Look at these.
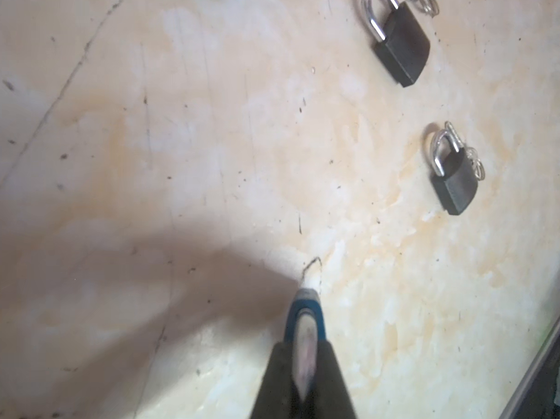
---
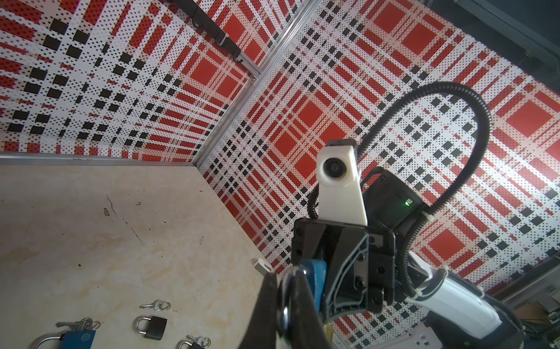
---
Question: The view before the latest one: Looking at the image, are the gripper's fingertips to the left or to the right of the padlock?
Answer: Left.

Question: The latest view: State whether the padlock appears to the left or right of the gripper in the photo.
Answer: Left.

